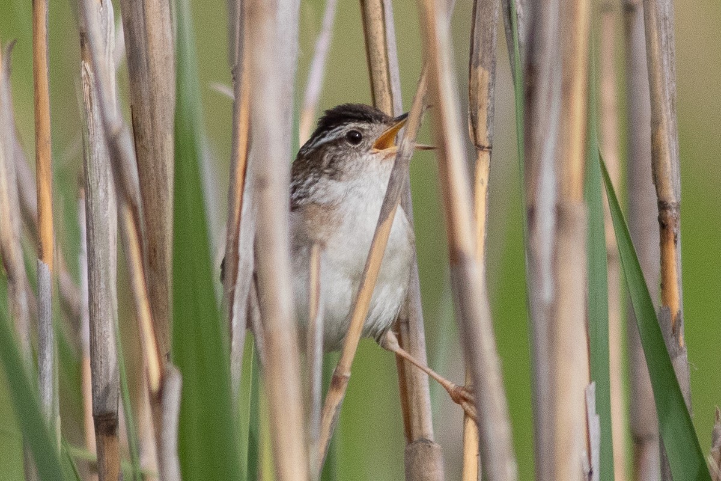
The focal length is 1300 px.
Which is at a greater distance from the camera, the spot at (553,284) or the marsh wren? Format: JSON
Answer:
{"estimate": "marsh wren"}
Find the depth of the spot at (358,203). [cm] Format: JSON
Answer:
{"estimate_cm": 41.6}
Measure the straight-line distance from the marsh wren seen at (348,219) to the spot at (357,148). [cm] Format: JSON
Answer:
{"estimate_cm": 2.9}
Is the spot at (357,148) more in the foreground than the spot at (189,287)? Format: JSON
Answer:
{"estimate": false}
Between the spot at (189,287) and the spot at (358,203), how far is it? [cm] Format: JSON
Answer:
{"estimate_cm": 16.1}
